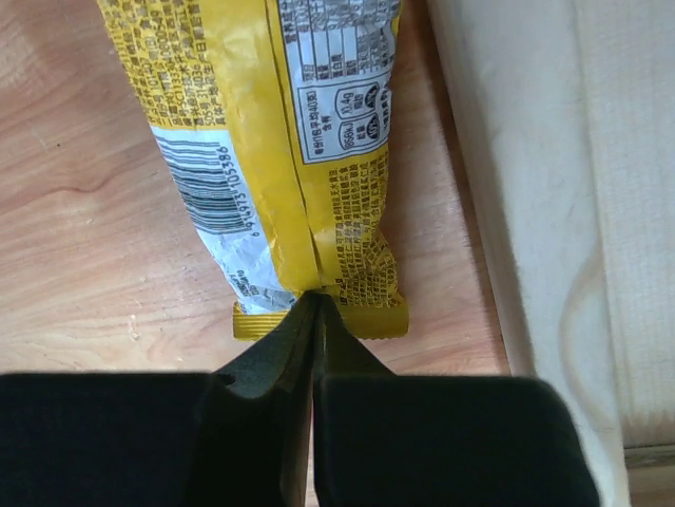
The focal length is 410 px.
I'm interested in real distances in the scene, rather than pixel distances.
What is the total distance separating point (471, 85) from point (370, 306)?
0.253 ft

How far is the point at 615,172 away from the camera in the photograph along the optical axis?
0.114 m

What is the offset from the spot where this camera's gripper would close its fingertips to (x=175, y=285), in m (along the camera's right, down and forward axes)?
(-0.055, -0.006, 0.010)

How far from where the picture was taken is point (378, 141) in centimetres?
10.4

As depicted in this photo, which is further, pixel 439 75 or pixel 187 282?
pixel 187 282

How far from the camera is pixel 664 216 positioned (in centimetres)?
11.7

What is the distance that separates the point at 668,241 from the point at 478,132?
87 millimetres

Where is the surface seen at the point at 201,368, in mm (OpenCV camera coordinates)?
(-57, 50, 175)

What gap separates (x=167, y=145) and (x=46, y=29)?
66 millimetres

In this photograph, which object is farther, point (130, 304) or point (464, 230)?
point (130, 304)

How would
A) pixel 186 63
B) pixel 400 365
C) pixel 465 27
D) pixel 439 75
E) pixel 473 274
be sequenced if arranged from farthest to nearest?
pixel 400 365, pixel 473 274, pixel 439 75, pixel 186 63, pixel 465 27

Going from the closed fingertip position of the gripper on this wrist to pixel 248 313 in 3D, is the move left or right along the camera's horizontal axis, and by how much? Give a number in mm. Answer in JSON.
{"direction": "left", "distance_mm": 23}

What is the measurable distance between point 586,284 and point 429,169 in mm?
61

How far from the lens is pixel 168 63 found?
91 millimetres

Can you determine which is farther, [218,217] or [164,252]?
[164,252]

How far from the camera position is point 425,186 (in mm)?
129

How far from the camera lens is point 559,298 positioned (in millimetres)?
81

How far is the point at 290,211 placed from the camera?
0.113 m

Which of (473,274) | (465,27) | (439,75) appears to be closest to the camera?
(465,27)

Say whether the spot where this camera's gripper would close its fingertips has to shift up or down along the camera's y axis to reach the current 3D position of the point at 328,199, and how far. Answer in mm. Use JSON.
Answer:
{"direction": "up", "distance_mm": 33}

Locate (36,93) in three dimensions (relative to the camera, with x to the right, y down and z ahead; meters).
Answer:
(-0.099, -0.052, 0.135)

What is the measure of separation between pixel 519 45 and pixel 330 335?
0.072 metres

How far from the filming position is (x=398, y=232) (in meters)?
0.137

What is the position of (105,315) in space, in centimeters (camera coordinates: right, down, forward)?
(-9.6, 2.7, 17.1)

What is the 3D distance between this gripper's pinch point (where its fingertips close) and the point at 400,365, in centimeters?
4.2

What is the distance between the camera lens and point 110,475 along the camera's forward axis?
2.9cm
